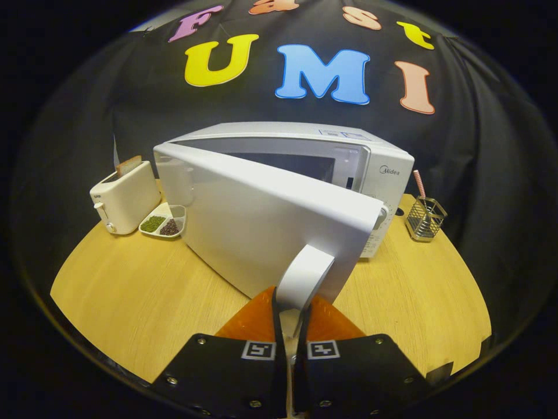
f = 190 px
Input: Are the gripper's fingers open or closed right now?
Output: The fingers look nearly closed, with their tips together around the white handle.
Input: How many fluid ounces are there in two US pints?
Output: Two US pints equal 32 US fluid ounces.
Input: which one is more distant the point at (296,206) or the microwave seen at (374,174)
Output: The microwave seen at (374,174)
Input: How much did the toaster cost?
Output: Can't tell from the photo.
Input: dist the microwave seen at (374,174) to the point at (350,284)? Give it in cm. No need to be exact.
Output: About 22 centimetres
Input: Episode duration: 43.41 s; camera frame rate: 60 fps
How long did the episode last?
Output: The episode lasted 43.41 s.
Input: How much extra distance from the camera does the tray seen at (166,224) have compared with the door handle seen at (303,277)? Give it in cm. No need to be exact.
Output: About 34 centimetres
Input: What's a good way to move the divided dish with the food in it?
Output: Keep it level and lift it gently by its rim so the contents don't spill or mix.
